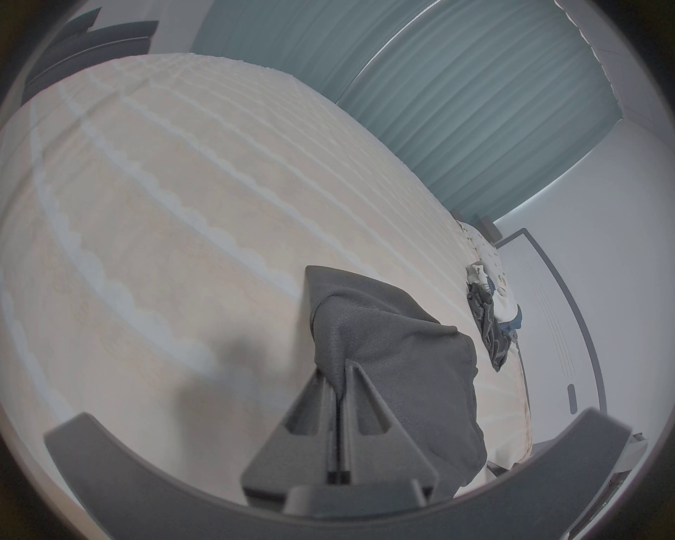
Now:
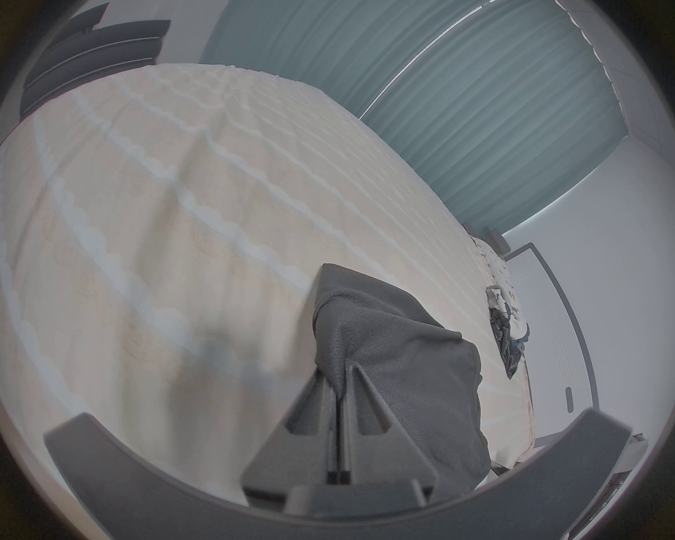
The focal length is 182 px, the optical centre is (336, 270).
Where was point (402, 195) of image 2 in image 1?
[341, 144]
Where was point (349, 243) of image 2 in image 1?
[198, 141]
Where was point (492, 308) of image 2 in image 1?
[471, 284]
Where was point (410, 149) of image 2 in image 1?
[391, 131]
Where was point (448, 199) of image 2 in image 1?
[433, 184]
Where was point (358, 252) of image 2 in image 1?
[203, 147]
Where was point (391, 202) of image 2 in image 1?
[313, 139]
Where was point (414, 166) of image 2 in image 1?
[395, 149]
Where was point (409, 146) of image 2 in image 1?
[389, 129]
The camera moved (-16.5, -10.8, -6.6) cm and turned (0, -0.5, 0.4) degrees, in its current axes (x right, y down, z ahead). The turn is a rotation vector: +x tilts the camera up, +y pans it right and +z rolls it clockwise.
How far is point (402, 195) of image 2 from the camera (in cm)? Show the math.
Match in image 1: (341, 144)
Lens distortion: too large to triangulate
Estimated depth ≈ 46.1 cm
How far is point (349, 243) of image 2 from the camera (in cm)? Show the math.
Match in image 1: (198, 141)
Lens distortion: too large to triangulate
Estimated depth ≈ 20.8 cm
